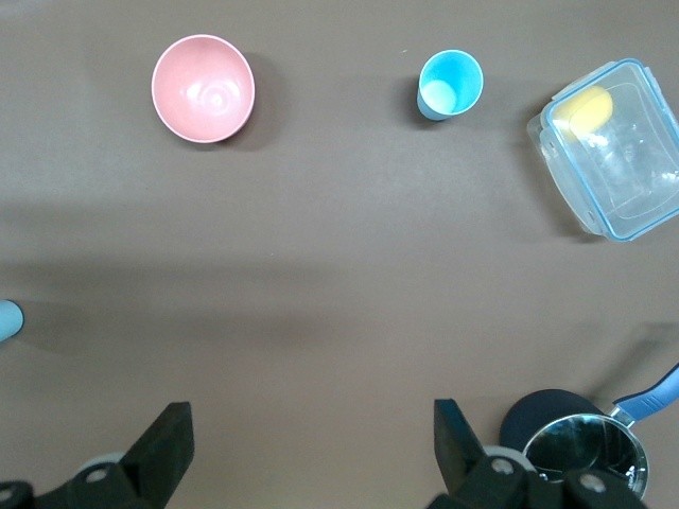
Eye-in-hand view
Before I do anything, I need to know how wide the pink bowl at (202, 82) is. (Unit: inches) Around 5.3 inches
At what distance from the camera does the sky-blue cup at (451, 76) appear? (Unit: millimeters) Around 553 millimeters
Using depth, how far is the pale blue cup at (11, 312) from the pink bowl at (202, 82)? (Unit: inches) Around 17.4 inches
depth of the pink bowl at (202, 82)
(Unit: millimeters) Around 572 millimeters
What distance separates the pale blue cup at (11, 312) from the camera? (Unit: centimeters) Around 60.4 centimeters
